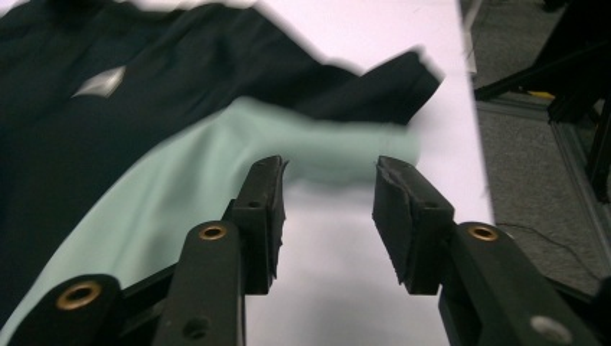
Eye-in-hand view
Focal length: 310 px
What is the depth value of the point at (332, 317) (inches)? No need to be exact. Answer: 5 inches
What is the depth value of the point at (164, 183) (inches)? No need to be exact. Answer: 5 inches
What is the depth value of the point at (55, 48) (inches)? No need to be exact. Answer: 9 inches
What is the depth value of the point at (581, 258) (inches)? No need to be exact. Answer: 34 inches
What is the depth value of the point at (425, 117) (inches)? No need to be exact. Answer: 7 inches
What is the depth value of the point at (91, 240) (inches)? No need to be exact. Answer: 4 inches
